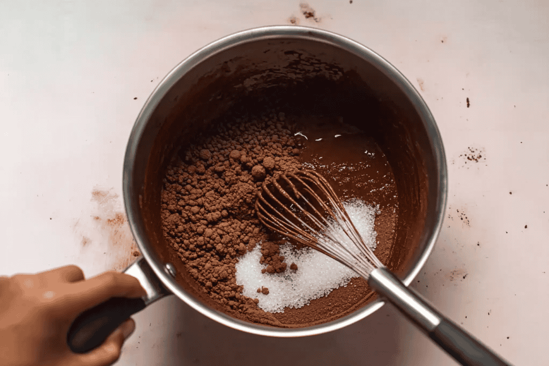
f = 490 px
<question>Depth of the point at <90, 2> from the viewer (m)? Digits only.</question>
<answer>0.341</answer>
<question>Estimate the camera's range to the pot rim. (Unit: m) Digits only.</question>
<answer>0.276</answer>
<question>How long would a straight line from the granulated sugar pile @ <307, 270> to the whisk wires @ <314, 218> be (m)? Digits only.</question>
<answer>0.033</answer>
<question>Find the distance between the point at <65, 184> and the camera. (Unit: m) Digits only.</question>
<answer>0.326</answer>
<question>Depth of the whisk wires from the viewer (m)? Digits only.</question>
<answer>0.300</answer>
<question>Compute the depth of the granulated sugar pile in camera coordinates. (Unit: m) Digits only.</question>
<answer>0.304</answer>
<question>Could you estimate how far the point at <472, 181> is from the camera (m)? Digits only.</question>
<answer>0.329</answer>
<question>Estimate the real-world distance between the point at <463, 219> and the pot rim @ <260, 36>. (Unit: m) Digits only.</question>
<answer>0.177</answer>
